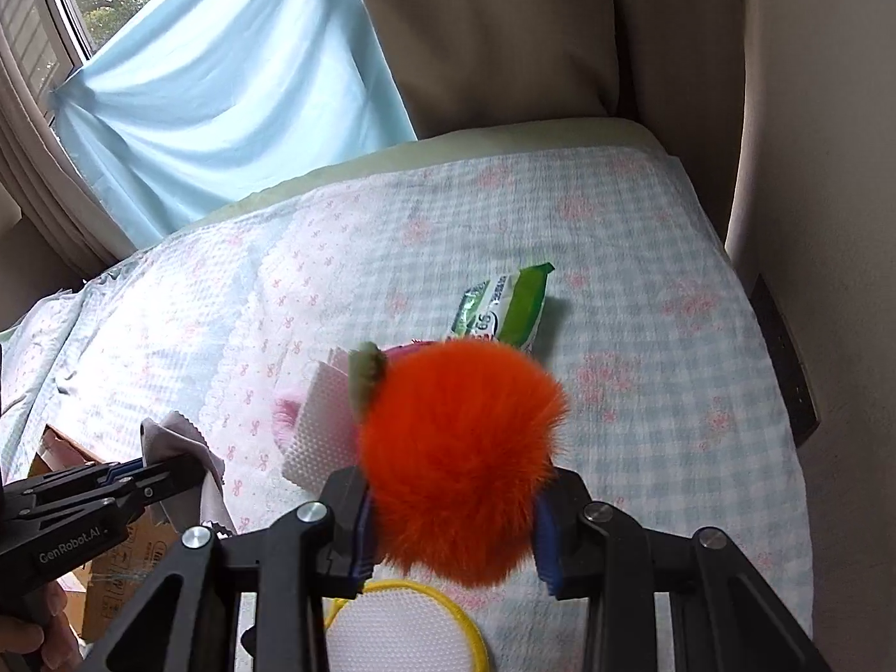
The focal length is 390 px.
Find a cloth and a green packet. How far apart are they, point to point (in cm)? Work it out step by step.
Cloth: pixel (249, 78), depth ≈ 70.2 cm
Green packet: pixel (501, 309), depth ≈ 27.1 cm
Offset in the image plane ≈ 80.5 cm
Depth offset = 70.2 - 27.1 = 43.1 cm
Distance = √(offset in the image plane² + depth offset²) = √(80.5² + 43.1²) = 91.3 cm
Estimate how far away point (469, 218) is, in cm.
41.7
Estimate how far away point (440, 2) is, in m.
0.412
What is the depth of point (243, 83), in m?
0.711
